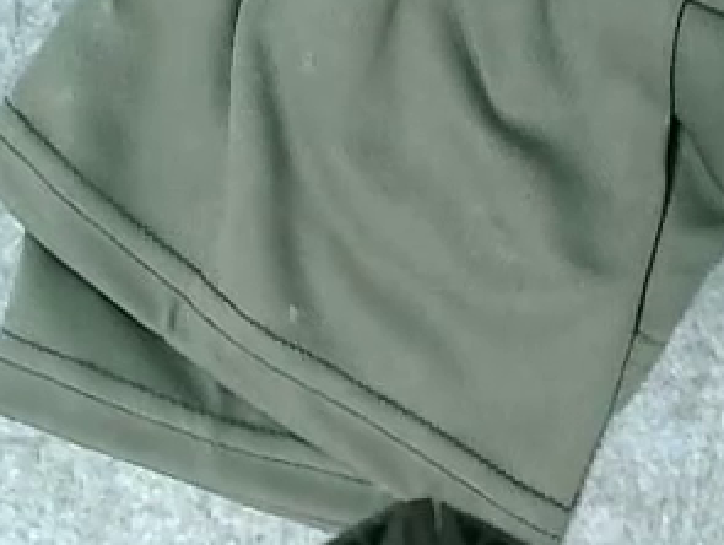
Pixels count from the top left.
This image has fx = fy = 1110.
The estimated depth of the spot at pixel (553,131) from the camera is 9.3 inches.
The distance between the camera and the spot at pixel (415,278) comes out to 9.8 inches.
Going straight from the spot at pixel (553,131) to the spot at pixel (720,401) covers 2.7 inches.
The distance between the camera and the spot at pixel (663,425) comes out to 9.4 inches.
